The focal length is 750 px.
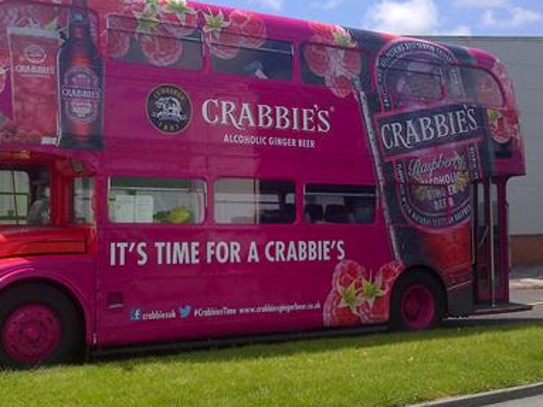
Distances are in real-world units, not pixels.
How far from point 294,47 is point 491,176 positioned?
4145 millimetres

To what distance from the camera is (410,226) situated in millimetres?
11328

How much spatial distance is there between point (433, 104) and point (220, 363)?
5.68 meters

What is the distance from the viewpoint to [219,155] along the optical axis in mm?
9557

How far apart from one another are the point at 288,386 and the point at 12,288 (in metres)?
3.30

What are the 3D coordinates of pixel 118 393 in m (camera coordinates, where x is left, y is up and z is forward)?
(1.36, -1.69, 6.68)

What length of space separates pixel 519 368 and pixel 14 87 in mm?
6248

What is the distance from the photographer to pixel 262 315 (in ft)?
32.4

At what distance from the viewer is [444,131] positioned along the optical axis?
11725 mm

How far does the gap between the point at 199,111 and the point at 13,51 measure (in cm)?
235

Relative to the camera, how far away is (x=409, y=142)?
37.1 feet

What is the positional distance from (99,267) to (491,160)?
6.72 meters

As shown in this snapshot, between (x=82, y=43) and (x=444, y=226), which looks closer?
(x=82, y=43)

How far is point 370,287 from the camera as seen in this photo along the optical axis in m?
10.9

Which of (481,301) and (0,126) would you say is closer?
(0,126)

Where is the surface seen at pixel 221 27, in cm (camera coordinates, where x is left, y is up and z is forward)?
(65, 229, 970)

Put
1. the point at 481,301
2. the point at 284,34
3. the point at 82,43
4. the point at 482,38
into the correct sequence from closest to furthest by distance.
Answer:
the point at 82,43, the point at 284,34, the point at 481,301, the point at 482,38

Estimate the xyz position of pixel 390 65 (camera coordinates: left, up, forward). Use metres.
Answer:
(-1.79, 2.07, 11.27)

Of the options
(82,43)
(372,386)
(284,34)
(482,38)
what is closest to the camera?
(372,386)

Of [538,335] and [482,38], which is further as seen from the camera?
[482,38]

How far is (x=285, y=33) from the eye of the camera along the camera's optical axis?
1026 centimetres

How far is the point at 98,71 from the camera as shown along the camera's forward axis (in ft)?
28.8

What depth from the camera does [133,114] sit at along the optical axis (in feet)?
29.5
